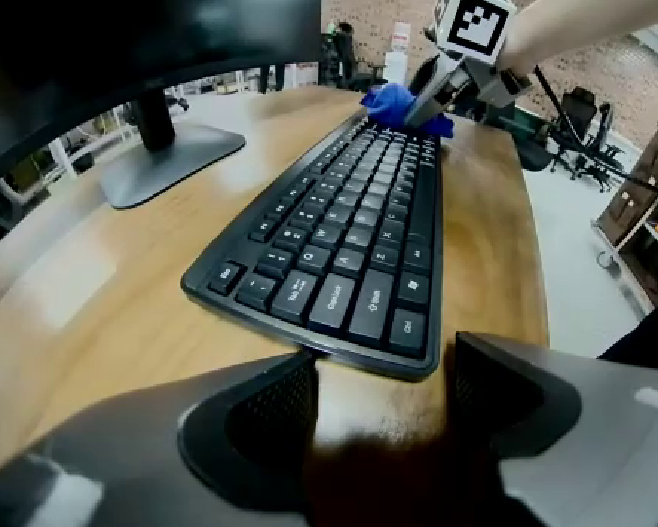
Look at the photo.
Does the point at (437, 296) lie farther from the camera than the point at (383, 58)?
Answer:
No.
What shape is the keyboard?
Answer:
A long rectangle with rounded corners
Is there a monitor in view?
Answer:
Yes, part of a monitor and its stand are on the left.
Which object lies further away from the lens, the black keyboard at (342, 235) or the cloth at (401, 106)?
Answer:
The cloth.
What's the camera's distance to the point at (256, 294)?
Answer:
About 112 millimetres.
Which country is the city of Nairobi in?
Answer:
Nairobi is in Kenya.
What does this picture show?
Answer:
A gripper holds a blue cloth at the far end of a black keyboard on a wooden desk, with a monitor to the left and office chairs in the background.
